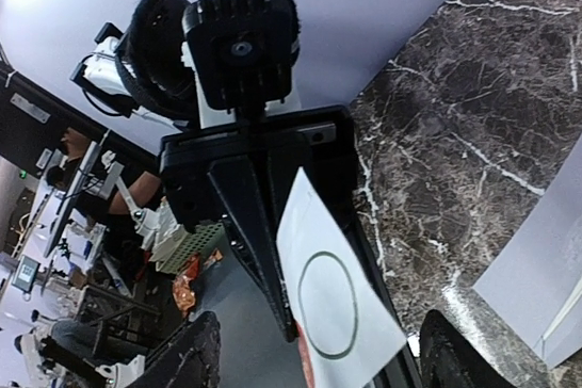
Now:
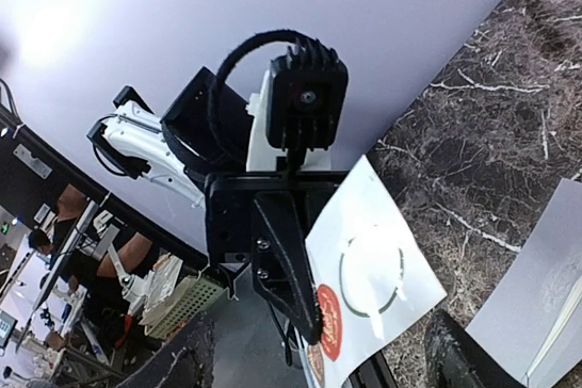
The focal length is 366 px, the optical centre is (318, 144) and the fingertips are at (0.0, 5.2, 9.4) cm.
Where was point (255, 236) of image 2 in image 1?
[220, 209]
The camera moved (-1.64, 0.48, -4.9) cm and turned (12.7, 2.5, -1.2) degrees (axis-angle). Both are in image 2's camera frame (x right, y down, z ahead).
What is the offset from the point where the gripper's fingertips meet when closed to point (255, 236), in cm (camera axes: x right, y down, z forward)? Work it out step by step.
Match in image 1: (220, 209)
Lens distortion: small
Corrected for the turn = (220, 209) rotated by (-12.7, -2.5, 1.2) degrees = (193, 297)
Disparity in x = 193 - 255 = -62 px
Pixels from centre = 193 - 318 = -125 px
Depth = (focal length * move right - pixels from centre * move ahead) / disparity = (366 * (-1.64) - (-125) * (-4.9)) / (-62) = (-600.24 - 612.5) / (-62) = -1212.74 / (-62) = 19.6 cm
Right of the camera ≈ -3.5 cm
Down from the camera ≈ 5.0 cm
From the fingertips = (right, down, depth) - fingertips = (-3.5, 5.0, 19.6) - (0.0, 5.2, 9.4) = (-3.5, -0.2, 10.2) cm
Would the fingertips close on that exact spot? no
